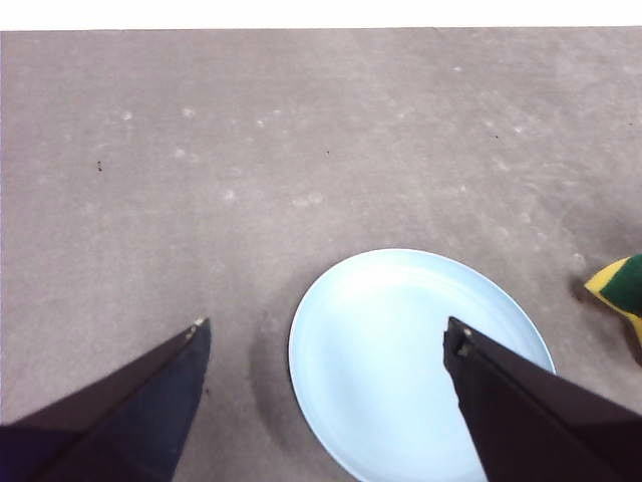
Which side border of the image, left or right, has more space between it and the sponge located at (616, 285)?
left
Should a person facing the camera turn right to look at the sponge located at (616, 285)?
no
